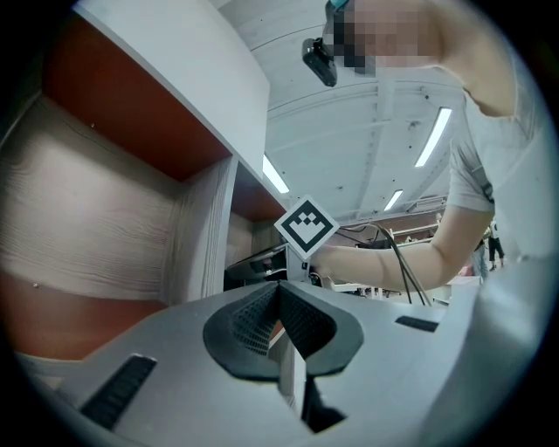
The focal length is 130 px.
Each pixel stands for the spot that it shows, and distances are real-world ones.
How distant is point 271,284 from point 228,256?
0.24m

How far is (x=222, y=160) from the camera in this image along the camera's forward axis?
0.551ft

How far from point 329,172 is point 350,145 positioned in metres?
0.75

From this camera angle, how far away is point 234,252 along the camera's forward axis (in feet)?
1.09

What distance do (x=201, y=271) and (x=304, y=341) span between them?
0.12m

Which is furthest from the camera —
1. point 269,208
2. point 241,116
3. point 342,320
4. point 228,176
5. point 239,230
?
point 241,116

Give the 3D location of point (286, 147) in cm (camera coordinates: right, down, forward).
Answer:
(13.1, -109.9, 182.5)

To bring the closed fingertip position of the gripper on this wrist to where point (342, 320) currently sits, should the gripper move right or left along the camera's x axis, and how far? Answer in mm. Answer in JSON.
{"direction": "right", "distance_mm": 24}

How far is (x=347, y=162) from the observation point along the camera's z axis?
226.1cm

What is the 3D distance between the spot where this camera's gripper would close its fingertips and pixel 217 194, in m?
0.12

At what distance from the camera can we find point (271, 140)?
71.94 inches

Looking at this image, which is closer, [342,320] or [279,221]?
[342,320]

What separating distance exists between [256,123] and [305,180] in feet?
7.79

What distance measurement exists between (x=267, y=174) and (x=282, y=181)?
1.024 ft

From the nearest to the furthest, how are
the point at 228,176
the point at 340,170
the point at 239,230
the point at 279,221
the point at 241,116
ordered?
1. the point at 228,176
2. the point at 279,221
3. the point at 239,230
4. the point at 241,116
5. the point at 340,170

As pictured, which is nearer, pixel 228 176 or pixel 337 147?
pixel 228 176

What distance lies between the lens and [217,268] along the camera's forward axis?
12.0cm

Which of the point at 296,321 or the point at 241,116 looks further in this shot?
the point at 241,116

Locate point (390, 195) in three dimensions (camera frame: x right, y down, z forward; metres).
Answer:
(3.491, -0.770, 3.276)

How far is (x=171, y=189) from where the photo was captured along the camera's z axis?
0.19 m

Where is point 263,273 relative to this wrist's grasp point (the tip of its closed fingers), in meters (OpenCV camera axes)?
(-0.029, 0.027, 0.082)

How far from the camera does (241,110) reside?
18.73 inches

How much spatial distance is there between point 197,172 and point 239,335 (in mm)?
219

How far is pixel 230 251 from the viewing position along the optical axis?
32.0 cm

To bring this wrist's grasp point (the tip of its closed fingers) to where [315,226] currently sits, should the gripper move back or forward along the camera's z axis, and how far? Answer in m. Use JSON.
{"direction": "forward", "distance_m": 0.055}

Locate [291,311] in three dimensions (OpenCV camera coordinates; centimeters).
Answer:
(1.1, 6.8, 8.8)

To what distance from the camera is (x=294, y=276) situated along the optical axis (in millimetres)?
161
